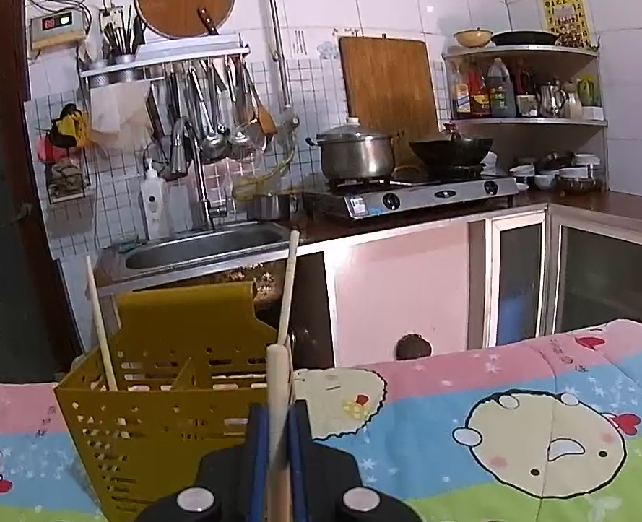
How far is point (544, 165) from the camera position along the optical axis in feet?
6.208

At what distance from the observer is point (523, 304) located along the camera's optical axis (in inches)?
61.01

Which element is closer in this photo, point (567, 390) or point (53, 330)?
point (567, 390)

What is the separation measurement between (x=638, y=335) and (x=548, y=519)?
31.8 centimetres

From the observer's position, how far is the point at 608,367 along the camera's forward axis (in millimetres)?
397

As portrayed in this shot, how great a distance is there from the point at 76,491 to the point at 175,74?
55.36 inches

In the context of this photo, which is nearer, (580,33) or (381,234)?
(381,234)

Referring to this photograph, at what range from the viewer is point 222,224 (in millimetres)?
1551

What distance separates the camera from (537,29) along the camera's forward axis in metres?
1.860

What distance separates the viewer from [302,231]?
50.69 inches

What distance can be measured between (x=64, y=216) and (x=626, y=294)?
1.956m

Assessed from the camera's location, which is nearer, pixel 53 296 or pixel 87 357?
pixel 87 357

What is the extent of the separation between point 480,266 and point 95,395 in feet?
4.531

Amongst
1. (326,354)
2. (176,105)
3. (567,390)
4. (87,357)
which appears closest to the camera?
(87,357)

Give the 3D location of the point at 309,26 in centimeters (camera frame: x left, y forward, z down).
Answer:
(2.5, 160.1, -93.7)

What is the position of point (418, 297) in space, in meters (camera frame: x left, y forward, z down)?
(-0.314, 1.406, 0.112)

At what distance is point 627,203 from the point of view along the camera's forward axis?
4.603ft

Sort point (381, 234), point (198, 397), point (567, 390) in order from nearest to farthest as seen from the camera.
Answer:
point (198, 397), point (567, 390), point (381, 234)

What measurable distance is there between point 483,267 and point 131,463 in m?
1.363

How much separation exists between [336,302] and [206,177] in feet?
2.196

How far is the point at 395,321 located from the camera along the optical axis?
4.567 feet

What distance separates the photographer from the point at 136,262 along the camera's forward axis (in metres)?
1.177

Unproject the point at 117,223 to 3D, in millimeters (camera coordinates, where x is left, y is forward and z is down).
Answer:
(720, 1468, -144)
